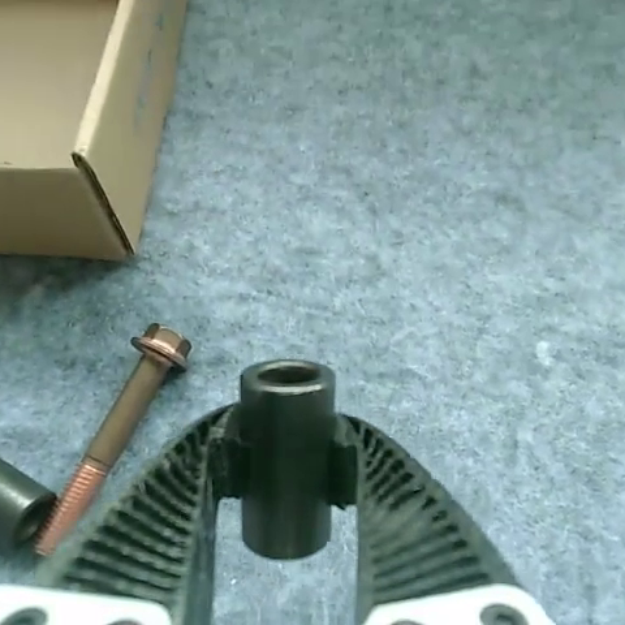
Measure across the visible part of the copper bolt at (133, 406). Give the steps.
Real size ≈ 6.2 cm
Endpoints: (80, 519), (170, 329)
Size in the image = √((170 − 80)² + (519 − 329)²) = 210 px
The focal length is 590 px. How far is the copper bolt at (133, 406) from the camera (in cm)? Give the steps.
Depth = focal length × real size / size in the image = 590 × 6.2 / 210 = 17.4 cm
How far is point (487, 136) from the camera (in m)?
0.244
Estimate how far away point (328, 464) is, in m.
0.112
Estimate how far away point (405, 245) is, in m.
0.221
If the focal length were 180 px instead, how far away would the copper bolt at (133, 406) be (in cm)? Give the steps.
Depth = focal length × real size / size in the image = 180 × 6.2 / 210 = 5.3 cm
